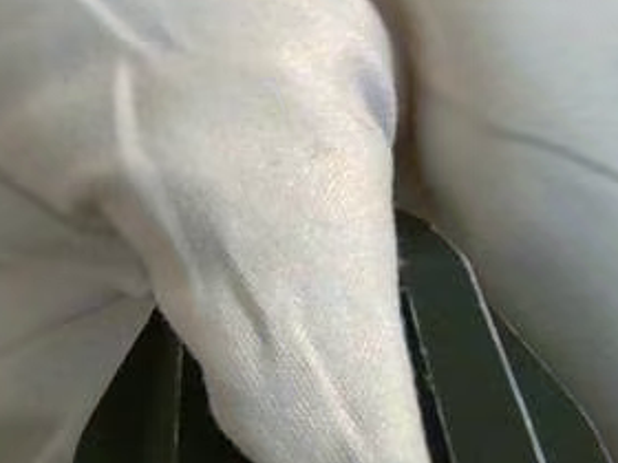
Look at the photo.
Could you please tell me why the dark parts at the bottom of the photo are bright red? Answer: They're not red; they're blackish.
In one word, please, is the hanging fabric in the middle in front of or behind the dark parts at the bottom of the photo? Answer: Front
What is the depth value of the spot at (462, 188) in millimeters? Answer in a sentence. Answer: That's 95 mm.
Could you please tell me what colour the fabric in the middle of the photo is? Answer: The fabric is a pale off-white.
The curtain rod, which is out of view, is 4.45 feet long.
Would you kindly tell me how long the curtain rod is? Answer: The curtain rod is 4.45 feet long.
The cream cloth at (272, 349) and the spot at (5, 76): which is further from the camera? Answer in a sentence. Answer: The spot at (5, 76) is further.
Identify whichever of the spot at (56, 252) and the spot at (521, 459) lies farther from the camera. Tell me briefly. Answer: The spot at (56, 252), by depth.
